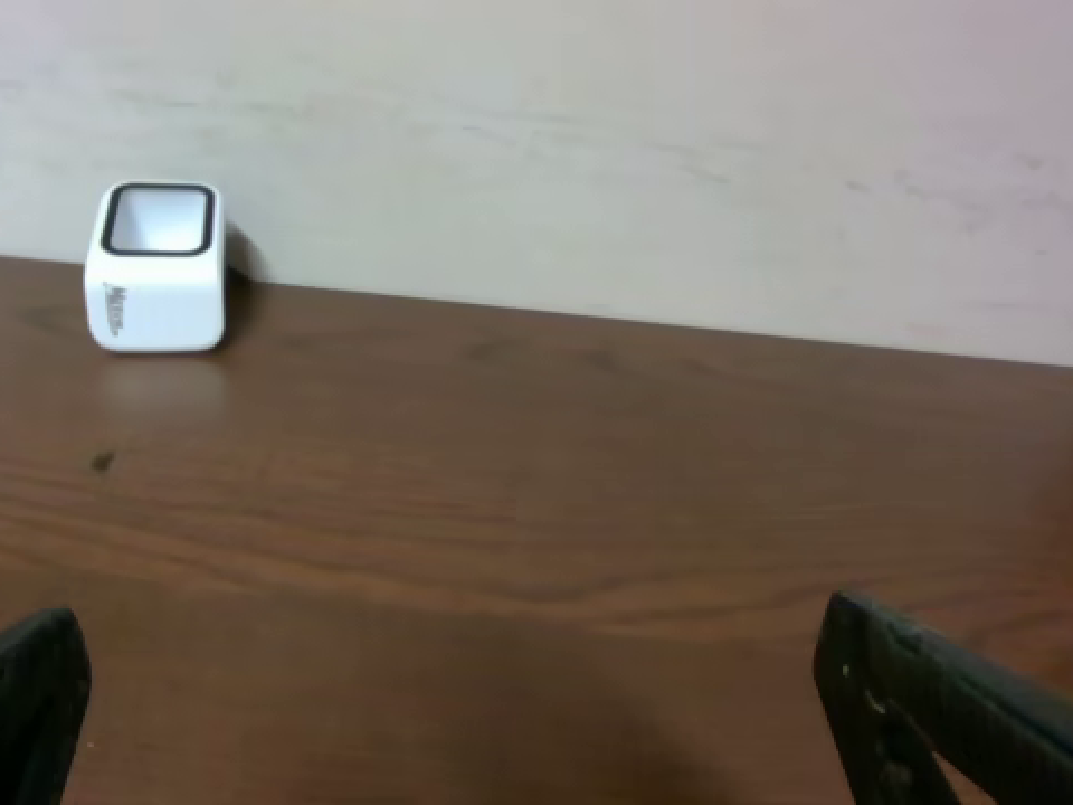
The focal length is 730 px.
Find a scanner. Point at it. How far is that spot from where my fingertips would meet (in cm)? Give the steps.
Where the fingertips would meet: pixel (436, 666), depth: about 9.5 cm
Scanner: pixel (155, 267), depth: about 46.1 cm
Forward = object depth - fingertip depth = 46.1 - 9.5 = 36.6 cm
Right of the fingertips: about -18.0 cm
Down from the fingertips: about -11.9 cm
Distance = sqrt(forward^2 + right^2 + down^2) = sqrt(36.6^2 + (-18.0)^2 + (-11.9)^2) = 42.5 cm
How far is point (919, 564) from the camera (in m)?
0.381
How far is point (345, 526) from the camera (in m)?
0.367
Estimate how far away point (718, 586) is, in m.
0.354
